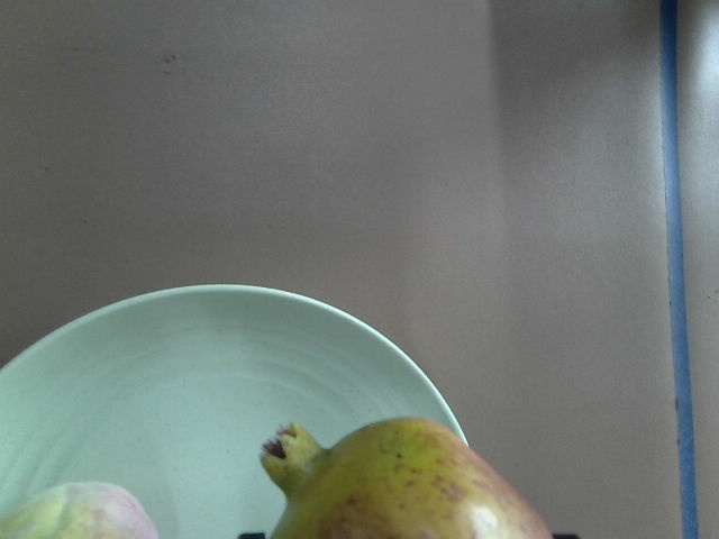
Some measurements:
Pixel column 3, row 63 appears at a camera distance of 23.0 cm.
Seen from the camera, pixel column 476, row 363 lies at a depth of 26.2 cm.
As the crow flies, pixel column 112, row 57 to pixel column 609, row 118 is 26.0 cm.
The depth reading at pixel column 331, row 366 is 23.2 cm.
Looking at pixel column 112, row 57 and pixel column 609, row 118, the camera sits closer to pixel column 112, row 57.
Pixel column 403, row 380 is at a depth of 22.9 cm.
